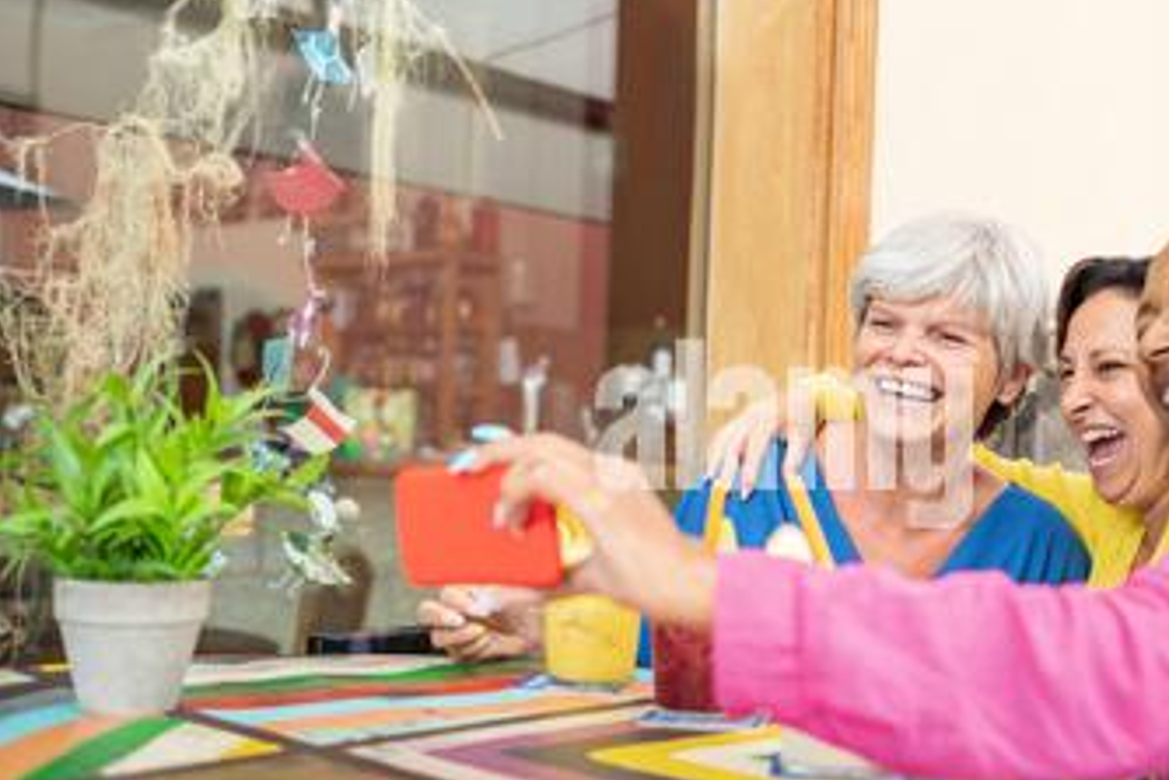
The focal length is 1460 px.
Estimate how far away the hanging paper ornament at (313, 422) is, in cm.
225.4
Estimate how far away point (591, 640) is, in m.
1.48
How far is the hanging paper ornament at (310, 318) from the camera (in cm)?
226.2
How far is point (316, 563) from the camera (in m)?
2.24
